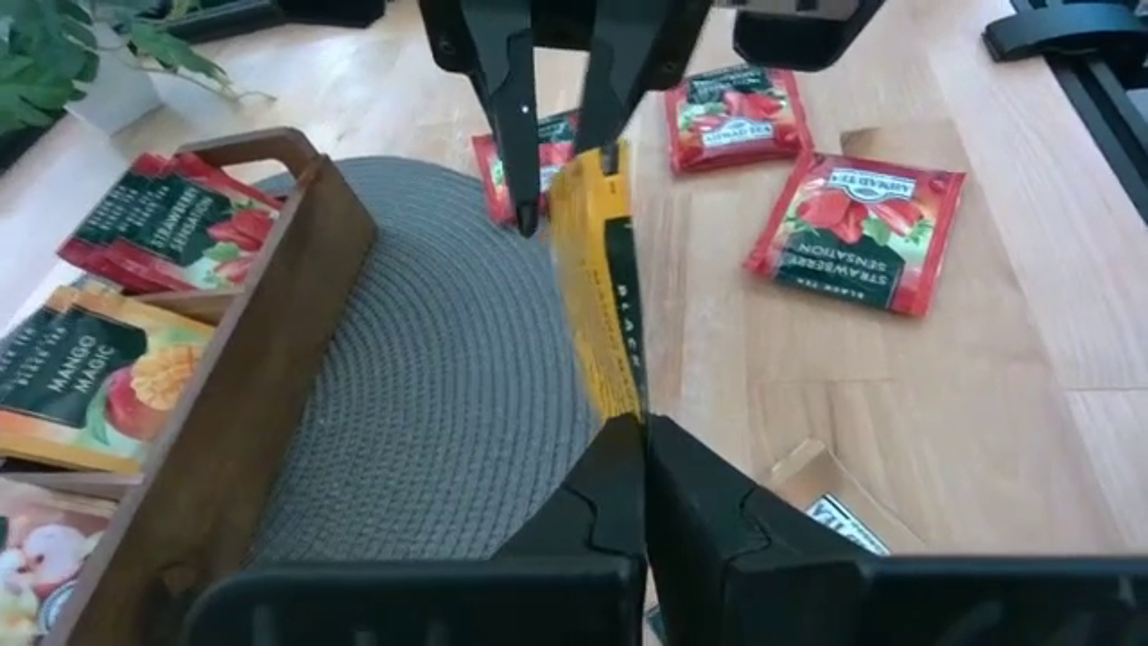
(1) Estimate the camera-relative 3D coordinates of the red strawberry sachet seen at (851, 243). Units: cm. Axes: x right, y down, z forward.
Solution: 10.5, -3.3, 22.4
